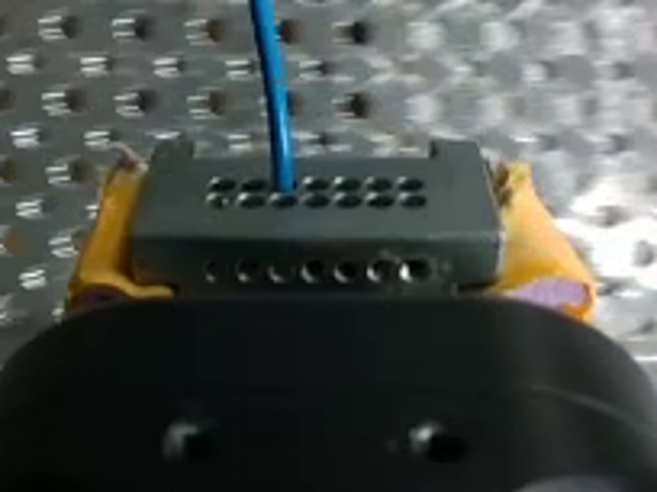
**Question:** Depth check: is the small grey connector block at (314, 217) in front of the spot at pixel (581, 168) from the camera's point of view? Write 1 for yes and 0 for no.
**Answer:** 1

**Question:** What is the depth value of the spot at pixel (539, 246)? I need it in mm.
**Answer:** Approximately 117 mm

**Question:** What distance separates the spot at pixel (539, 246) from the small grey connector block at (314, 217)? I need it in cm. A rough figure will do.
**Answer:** Approximately 3 cm

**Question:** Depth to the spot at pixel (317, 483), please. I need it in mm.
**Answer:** Approximately 69 mm

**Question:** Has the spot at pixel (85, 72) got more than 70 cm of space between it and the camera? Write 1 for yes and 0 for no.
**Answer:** 0

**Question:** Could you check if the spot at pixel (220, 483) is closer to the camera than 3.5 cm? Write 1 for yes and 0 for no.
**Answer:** 0

